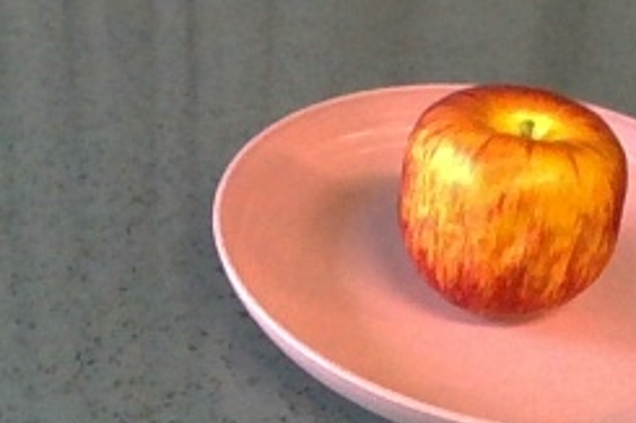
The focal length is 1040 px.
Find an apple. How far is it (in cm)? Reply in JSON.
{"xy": [515, 172], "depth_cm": 30.1}
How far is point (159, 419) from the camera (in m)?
0.300
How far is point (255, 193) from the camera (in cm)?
36.9
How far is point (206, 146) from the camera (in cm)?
44.0
